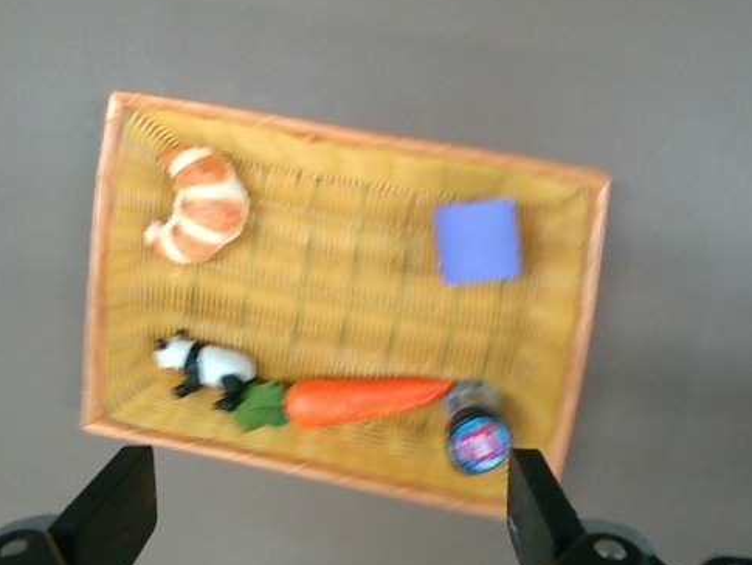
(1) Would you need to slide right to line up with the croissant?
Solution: No.
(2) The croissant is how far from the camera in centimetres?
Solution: Approximately 48.4 centimetres.
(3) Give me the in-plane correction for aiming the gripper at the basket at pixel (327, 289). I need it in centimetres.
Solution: Left: 2.7 centimetres and up: 0.1 centimetres.
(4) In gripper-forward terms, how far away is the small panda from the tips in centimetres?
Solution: Approximately 35.0 centimetres.
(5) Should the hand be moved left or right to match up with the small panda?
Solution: Left.
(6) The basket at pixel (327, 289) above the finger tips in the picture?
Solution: Yes.
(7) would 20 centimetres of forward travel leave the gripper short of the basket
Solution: Yes.
